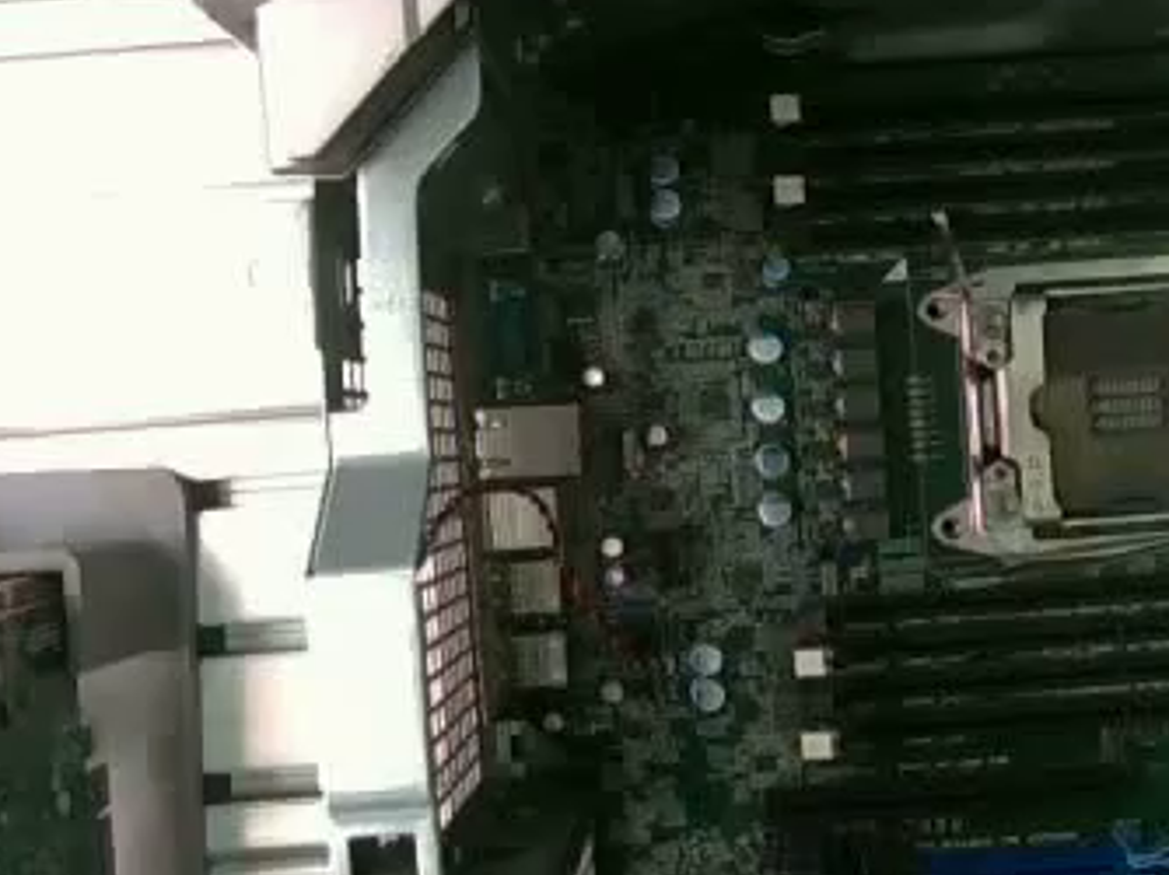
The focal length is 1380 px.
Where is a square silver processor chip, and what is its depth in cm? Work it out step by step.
Position in the image: (1125, 379)
Endpoints: (1114, 262), (1133, 552)
Apparent span = √((1133 − 1114)² + (552 − 262)²) = 291 px
True span ≈ 7.5 cm
Distance = focal length × true span ÷ apparent span = 1380 × 7.5 ÷ 291 = 35.6 cm
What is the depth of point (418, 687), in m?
0.203
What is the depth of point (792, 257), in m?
0.354
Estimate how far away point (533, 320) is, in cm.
35.3
